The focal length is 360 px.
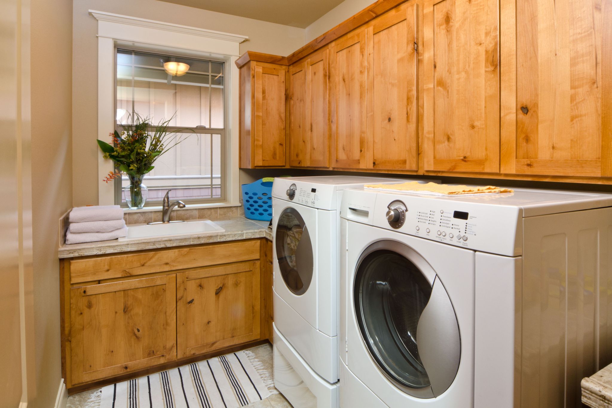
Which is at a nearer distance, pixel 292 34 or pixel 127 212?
pixel 127 212

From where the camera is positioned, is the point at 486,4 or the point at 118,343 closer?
the point at 486,4

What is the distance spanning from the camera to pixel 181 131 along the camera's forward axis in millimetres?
3049

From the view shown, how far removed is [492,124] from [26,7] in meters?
1.54

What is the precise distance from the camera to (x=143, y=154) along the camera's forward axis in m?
2.70

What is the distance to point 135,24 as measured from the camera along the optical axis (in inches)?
106

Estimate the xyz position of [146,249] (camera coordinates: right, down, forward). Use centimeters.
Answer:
(-96, 27, 218)

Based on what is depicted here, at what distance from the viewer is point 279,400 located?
206 centimetres

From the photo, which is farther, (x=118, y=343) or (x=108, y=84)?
(x=108, y=84)

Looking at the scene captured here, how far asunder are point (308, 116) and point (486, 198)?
1.85 metres

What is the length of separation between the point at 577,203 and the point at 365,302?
73cm

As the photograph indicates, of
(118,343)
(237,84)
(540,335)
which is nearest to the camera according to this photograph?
(540,335)

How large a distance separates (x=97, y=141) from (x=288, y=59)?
1585 millimetres

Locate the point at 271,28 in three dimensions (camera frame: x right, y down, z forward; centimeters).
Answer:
(-31, -157, 323)

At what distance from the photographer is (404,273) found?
1.16 metres

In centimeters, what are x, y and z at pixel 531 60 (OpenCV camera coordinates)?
(80, -51, 127)

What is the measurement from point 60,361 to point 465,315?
2.12 m

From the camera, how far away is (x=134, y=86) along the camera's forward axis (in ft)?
9.36

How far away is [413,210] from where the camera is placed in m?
1.10

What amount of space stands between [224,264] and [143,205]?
91cm

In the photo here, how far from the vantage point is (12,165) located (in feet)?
2.27

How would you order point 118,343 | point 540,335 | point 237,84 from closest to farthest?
point 540,335 < point 118,343 < point 237,84

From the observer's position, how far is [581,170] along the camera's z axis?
1.17 metres
